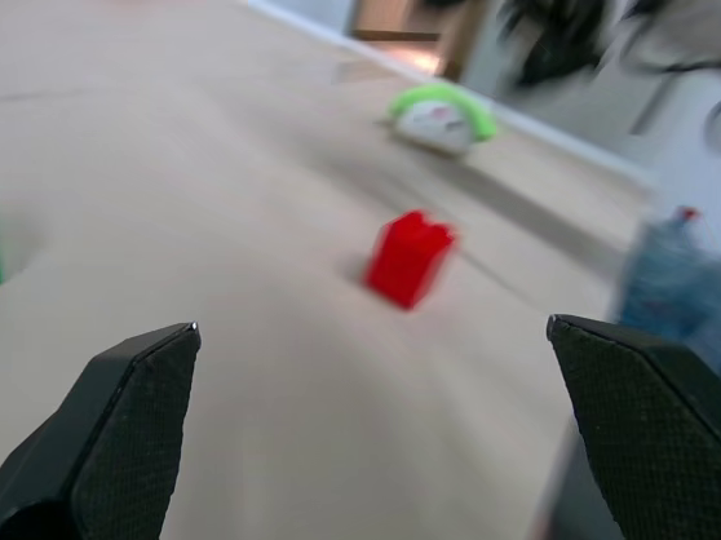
Width of the red cube at (415,244) please. Give it in centimeters. Reply in plain English.
=> Just about 3.4 cm.
How long is the green-capped white mushroom toy at (438,116) at its longest point? Give it in centimeters. Reply in plain English.
=> Somewhere around 9.7 cm.
To pick up the green-capped white mushroom toy at (438,116), how wide is it across? Give it in centimeters. Reply in plain English.
=> 5.9 cm or so.
Which would the camera see as farther away: the green-capped white mushroom toy at (438,116) or the red cube at (415,244)? Reply in plain English.
=> My answer is the green-capped white mushroom toy.
